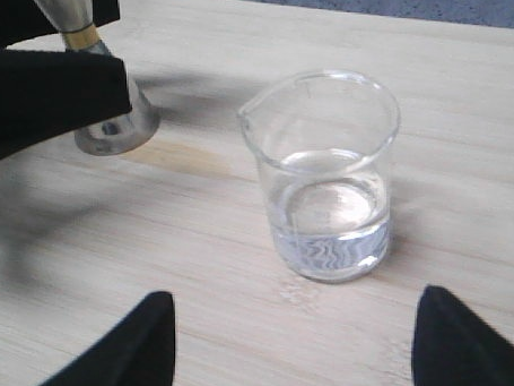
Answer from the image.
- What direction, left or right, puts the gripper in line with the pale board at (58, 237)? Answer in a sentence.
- Relative to my fingers, the pale board at (58, 237) is on my left.
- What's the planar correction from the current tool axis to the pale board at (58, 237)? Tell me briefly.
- Move 98 millimetres to the left and 31 millimetres down.
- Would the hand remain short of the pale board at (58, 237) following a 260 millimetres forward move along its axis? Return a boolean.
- false
